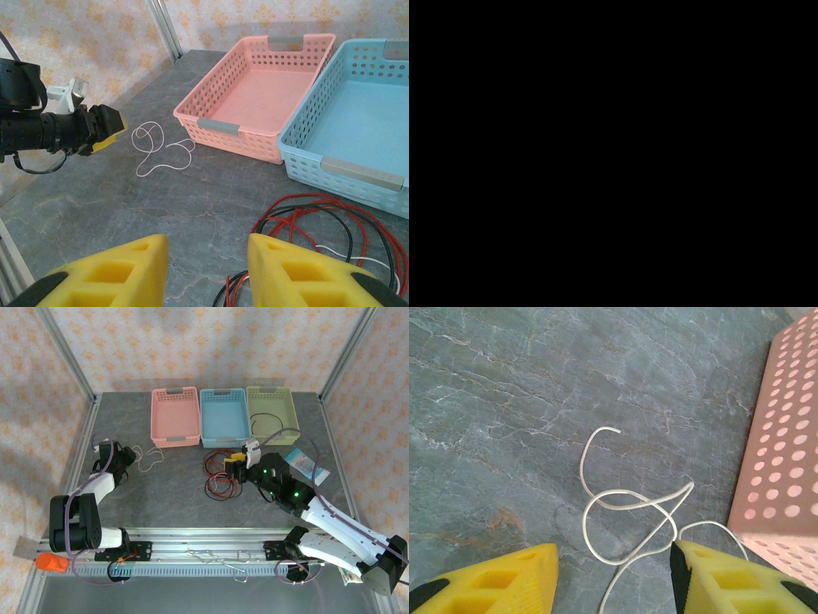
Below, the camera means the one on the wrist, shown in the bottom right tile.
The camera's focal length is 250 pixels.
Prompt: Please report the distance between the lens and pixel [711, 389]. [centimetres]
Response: The depth is 23.9 cm.

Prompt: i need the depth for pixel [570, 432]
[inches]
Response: About 6.5 in.

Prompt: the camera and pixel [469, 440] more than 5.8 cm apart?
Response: yes

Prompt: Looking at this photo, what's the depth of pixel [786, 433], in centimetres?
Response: Pixel [786, 433] sits about 20.1 cm away.

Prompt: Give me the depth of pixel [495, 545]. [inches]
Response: 5.2 in.

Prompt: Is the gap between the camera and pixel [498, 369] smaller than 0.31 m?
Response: yes

